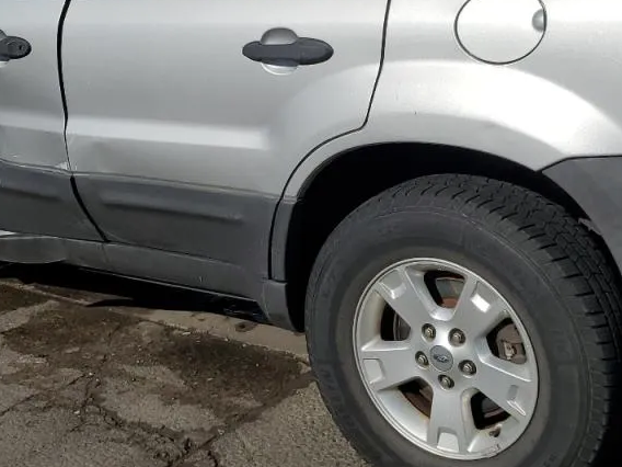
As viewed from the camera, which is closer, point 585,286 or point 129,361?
point 585,286

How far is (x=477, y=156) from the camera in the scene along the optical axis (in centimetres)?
282

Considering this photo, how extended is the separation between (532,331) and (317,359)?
25.5 inches

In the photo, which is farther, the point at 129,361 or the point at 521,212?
the point at 129,361

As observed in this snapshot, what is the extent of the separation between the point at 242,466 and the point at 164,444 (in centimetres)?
28

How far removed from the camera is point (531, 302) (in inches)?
106

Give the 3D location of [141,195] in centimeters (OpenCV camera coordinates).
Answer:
(-50, -11, 348)

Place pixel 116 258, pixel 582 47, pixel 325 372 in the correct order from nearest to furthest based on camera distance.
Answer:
pixel 582 47
pixel 325 372
pixel 116 258

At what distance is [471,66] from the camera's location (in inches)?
107

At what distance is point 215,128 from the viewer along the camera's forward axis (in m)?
3.24

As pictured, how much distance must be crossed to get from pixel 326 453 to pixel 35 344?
1.39 metres

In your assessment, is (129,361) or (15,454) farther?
(129,361)

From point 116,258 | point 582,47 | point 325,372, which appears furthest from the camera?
point 116,258

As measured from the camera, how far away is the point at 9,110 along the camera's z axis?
376 centimetres

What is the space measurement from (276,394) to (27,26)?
4.52 feet

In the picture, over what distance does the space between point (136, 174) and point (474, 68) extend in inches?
47.0

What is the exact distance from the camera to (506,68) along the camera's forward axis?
2666mm

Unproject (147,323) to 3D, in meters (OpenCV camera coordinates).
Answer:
(-0.61, 0.33, 4.44)

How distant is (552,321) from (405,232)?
41cm

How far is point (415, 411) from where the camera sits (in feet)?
10.1

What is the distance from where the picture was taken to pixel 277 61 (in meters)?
3.03

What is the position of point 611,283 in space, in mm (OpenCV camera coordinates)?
(687, 113, 2703)

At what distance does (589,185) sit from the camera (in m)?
2.60
